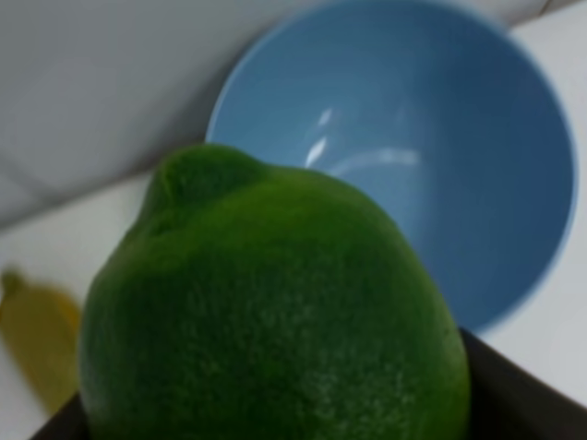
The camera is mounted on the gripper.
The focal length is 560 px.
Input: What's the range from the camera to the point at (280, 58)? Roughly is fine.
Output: roughly 13 in
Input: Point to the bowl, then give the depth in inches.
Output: (441, 182), 15 in
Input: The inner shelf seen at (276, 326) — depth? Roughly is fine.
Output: I don't see an inner shelf.
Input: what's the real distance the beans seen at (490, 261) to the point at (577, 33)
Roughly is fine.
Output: I can't find the beans in this picture.
